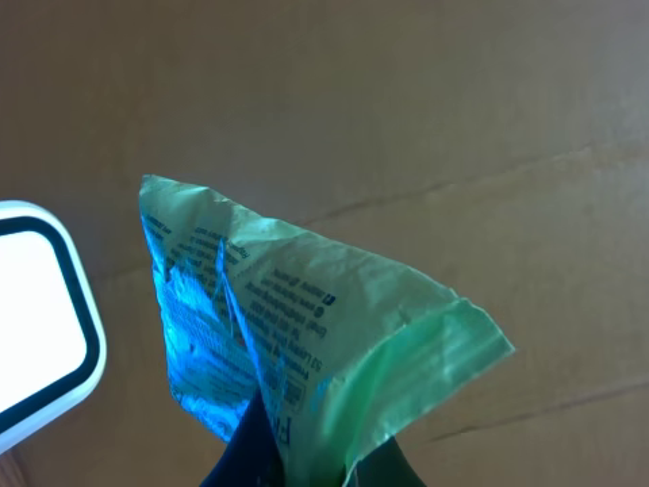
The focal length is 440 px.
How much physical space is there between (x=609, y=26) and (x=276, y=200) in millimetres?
198

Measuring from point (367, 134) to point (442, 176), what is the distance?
46 mm

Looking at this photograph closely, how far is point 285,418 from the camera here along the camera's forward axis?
0.069 m

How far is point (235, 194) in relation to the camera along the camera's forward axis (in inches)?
9.25

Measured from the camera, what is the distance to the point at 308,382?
7.0cm

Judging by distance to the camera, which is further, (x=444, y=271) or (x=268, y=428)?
(x=444, y=271)

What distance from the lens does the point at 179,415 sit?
0.248m

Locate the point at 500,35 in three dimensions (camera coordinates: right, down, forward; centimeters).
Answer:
(9.2, -10.9, 22.7)

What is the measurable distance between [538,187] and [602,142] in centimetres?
4.1

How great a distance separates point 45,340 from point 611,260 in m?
0.278

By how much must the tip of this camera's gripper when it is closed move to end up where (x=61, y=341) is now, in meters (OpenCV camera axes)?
(-0.107, 0.005, 0.083)

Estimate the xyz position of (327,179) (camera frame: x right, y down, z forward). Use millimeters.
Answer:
(2, -34, 234)

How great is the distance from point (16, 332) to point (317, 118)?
163 mm

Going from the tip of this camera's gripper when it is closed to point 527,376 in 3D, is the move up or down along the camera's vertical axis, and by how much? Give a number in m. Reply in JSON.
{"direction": "down", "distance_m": 0.041}

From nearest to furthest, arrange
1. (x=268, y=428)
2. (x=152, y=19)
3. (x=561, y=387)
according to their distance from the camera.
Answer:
(x=268, y=428) → (x=152, y=19) → (x=561, y=387)

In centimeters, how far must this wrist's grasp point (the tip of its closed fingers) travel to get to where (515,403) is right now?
19.6

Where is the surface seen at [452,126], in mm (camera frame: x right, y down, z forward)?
(68, -62, 232)

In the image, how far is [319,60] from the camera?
0.749ft

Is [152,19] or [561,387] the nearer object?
[152,19]

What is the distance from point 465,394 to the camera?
247mm

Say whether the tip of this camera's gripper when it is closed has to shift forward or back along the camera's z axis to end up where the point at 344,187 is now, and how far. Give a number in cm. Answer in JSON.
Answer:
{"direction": "forward", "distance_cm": 14.0}

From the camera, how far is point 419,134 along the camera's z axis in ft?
0.761

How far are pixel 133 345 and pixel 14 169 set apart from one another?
113 millimetres

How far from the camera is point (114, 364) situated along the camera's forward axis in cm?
24.4

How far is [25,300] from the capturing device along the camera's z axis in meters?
0.167

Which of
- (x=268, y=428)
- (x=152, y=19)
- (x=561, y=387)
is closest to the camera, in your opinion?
(x=268, y=428)
